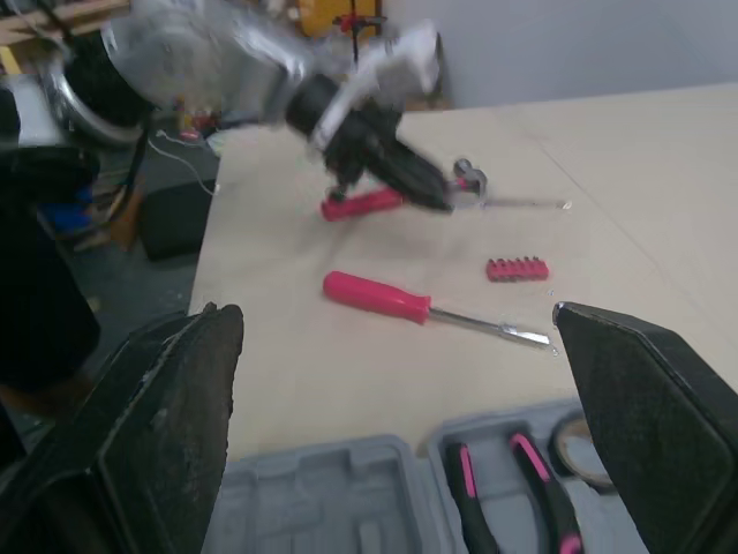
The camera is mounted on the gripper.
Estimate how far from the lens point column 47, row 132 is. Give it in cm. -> I'd estimate 30 cm.
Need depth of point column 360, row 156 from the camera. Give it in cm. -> Roughly 32 cm.
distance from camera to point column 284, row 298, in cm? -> 36 cm, roughly.
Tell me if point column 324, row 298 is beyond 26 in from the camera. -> nope
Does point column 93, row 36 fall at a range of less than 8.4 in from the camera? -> nope
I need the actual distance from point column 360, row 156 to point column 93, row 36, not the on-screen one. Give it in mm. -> Around 185 mm, point to point.
